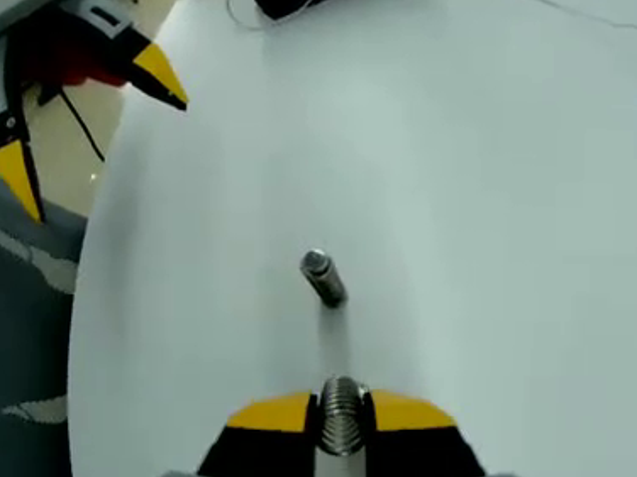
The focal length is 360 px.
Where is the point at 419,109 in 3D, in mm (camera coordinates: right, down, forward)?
(82, -106, 270)

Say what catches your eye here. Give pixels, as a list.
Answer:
- spring (337, 415)

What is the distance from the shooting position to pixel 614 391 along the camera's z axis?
14.7 cm

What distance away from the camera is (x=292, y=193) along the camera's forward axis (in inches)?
10.07

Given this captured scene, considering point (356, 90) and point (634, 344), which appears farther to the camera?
point (356, 90)

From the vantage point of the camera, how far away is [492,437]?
0.159 meters

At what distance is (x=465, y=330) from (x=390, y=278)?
0.056 metres

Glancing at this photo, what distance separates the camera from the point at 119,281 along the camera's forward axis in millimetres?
253

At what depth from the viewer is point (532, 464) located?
14.5 centimetres

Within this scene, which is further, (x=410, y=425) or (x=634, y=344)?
(x=634, y=344)

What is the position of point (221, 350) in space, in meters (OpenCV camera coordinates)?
(-0.062, 0.072, 0.213)

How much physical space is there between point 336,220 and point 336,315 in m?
0.065

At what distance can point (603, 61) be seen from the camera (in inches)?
10.35

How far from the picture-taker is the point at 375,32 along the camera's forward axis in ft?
1.089

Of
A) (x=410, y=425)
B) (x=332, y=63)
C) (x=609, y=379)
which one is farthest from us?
(x=332, y=63)

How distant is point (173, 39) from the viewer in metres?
0.422

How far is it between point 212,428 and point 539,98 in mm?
361

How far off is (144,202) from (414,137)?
0.756 feet
